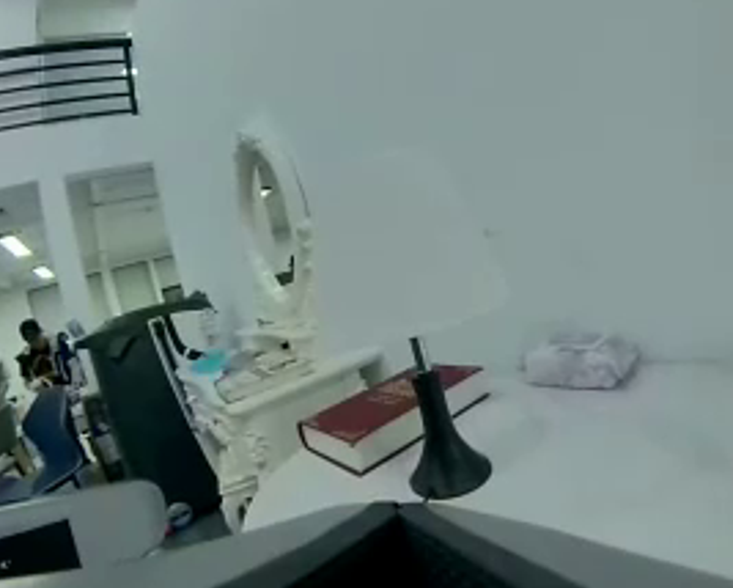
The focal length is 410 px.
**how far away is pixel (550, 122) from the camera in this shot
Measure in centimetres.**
approximately 62.1 centimetres

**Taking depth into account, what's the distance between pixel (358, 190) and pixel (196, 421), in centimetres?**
approximately 163.0 centimetres

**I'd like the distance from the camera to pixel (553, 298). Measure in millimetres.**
approximately 696 millimetres

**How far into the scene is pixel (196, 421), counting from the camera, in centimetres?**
approximately 169.6 centimetres

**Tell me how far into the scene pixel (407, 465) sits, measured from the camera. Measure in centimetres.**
approximately 50.4 centimetres

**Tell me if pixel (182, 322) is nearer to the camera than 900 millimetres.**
no

